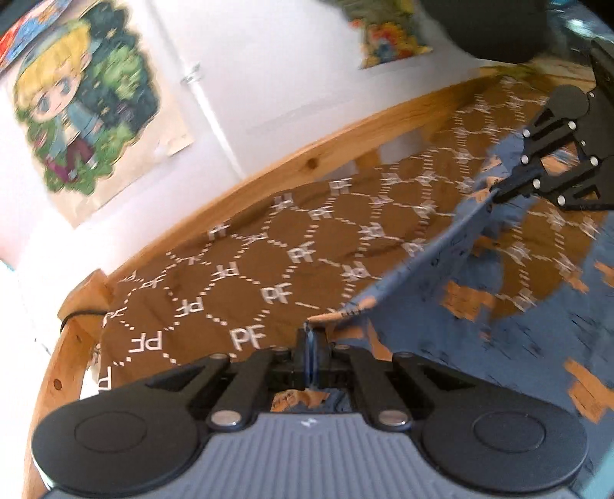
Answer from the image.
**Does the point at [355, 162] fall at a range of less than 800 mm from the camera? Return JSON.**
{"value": true}

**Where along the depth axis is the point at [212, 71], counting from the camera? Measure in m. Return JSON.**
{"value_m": 0.360}

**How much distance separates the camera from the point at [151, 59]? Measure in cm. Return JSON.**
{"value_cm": 30.6}

